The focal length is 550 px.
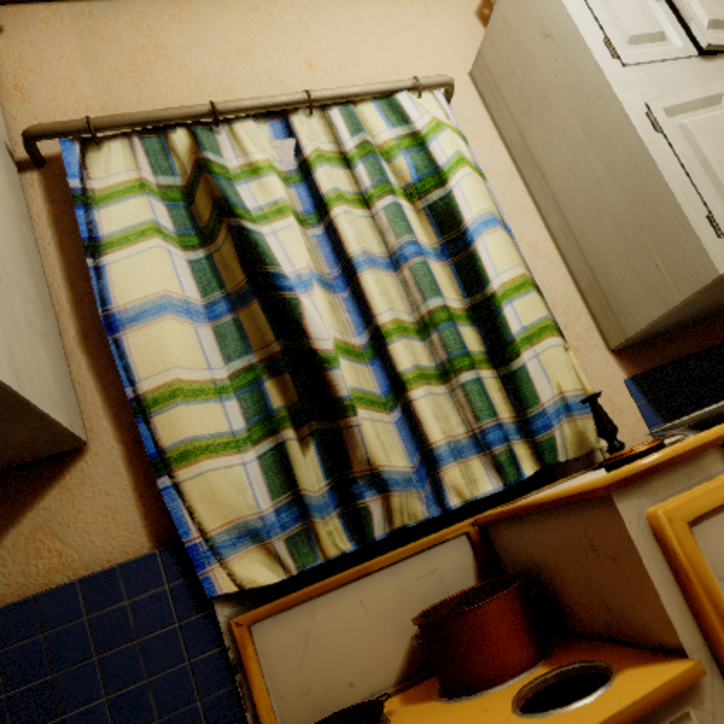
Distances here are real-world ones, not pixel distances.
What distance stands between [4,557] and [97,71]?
137cm

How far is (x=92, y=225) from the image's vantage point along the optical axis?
148 cm

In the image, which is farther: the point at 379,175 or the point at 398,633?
the point at 379,175

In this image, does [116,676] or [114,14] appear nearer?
[116,676]

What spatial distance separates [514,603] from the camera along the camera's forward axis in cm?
104

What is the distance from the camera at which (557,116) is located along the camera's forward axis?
1617mm

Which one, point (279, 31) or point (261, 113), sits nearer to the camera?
point (261, 113)

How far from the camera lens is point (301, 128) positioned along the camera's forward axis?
1701mm

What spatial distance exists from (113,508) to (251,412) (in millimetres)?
374

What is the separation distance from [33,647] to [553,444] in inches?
49.3

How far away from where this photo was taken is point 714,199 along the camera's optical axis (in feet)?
4.23

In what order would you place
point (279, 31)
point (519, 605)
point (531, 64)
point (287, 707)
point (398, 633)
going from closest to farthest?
point (519, 605)
point (287, 707)
point (398, 633)
point (531, 64)
point (279, 31)

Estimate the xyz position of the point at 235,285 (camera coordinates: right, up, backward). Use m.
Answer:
(-0.33, 0.20, -1.54)

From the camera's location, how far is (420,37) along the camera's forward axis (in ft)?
6.63

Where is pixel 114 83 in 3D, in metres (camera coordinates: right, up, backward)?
(-0.71, 0.81, -1.74)

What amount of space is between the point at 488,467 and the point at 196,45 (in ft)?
5.20

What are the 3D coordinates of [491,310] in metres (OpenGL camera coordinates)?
(0.37, 0.14, -1.54)

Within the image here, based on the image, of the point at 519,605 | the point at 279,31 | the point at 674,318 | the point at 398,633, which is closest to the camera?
the point at 519,605

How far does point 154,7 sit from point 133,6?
6 cm

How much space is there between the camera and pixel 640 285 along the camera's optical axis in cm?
147

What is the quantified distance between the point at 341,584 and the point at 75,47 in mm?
1722

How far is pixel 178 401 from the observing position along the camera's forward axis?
1.33 meters

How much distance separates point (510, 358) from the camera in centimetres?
150
